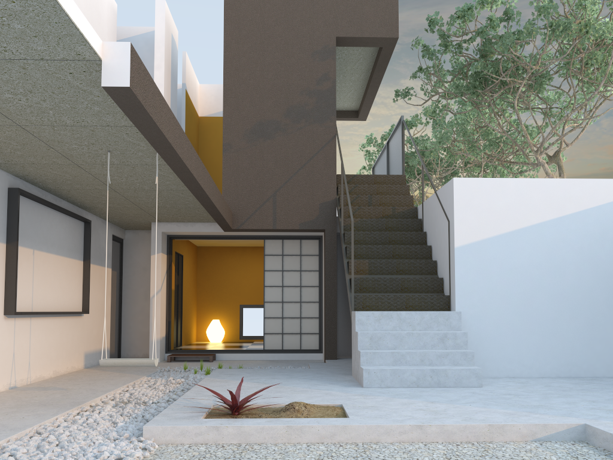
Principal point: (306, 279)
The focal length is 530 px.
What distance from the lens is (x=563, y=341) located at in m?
5.92

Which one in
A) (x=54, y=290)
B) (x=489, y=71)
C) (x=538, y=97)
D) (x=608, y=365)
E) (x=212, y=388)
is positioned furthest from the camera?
(x=538, y=97)

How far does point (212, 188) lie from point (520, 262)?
358 cm

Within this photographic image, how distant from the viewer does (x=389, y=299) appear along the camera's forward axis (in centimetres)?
607

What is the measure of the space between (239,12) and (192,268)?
491cm

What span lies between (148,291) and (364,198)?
4028 millimetres

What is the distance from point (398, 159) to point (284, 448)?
6793 millimetres

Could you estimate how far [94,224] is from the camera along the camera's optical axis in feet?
25.1

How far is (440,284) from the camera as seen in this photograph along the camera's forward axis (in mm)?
6345

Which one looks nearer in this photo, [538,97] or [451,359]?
[451,359]

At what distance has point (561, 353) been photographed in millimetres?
5915

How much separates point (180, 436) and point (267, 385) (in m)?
1.89

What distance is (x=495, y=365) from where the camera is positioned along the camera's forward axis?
588 cm

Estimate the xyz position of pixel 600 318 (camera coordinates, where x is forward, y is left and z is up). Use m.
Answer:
(5.95, -3.31, -0.43)

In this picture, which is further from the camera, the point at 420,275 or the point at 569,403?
the point at 420,275

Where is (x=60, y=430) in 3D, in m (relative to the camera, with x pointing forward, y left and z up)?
(3.57, 1.66, -1.02)

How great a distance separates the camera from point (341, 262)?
27.8 ft

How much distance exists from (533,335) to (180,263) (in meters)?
6.32

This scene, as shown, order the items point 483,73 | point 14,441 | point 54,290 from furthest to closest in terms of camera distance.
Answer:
point 483,73 > point 54,290 > point 14,441

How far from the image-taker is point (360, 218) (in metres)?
7.62

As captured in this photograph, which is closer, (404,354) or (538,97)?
(404,354)

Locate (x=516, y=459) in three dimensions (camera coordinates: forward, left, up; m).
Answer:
(3.02, -1.20, -1.03)

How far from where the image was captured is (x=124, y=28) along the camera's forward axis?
932 centimetres
